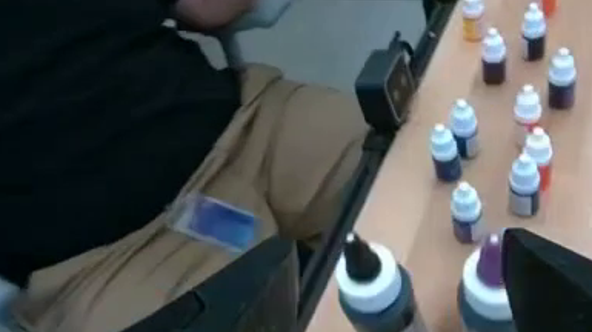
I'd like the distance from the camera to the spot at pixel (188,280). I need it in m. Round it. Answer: 0.63 m.
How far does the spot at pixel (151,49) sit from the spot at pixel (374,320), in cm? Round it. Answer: 60 cm.
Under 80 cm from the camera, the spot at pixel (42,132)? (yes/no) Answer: Yes.
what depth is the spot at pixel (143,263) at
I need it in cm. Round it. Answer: 66 cm.
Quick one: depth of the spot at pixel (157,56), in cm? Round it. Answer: 73 cm.
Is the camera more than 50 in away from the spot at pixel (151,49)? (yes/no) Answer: No.
